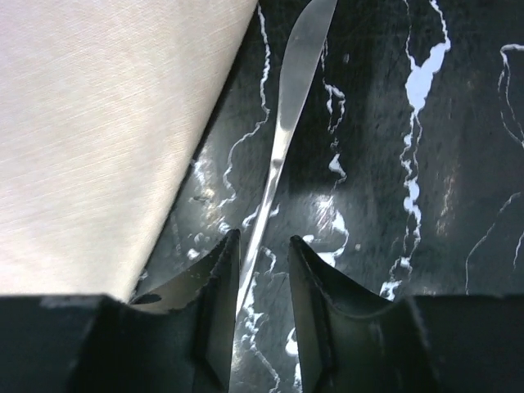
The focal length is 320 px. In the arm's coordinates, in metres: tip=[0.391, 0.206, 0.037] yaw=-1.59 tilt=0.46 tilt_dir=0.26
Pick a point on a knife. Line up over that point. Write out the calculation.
Knife: at (308, 36)
Where the gripper would land: (269, 211)
Gap right in the picture ≈ 0.017 m
Gap up in the picture ≈ 0.086 m
Picture right, in the arm's axes = (cos(yaw), sin(yaw)) = (cos(-1.59), sin(-1.59)) = (-0.019, -1.000)
Picture up, in the arm's axes = (-sin(yaw), cos(yaw)) = (1.000, -0.019)
Move = gap right · picture right + gap up · picture up = 0.017 · (-0.019, -1.000) + 0.086 · (1.000, -0.019) = (0.086, -0.019) m
Goal = tip + move = (0.391, 0.206) + (0.086, -0.019) = (0.477, 0.187) m
Length of the move = √(0.086² + (-0.019)²) = 0.088 m
Already lined up (within 0.02 m)? 0.088 ≥ 0.02, so no
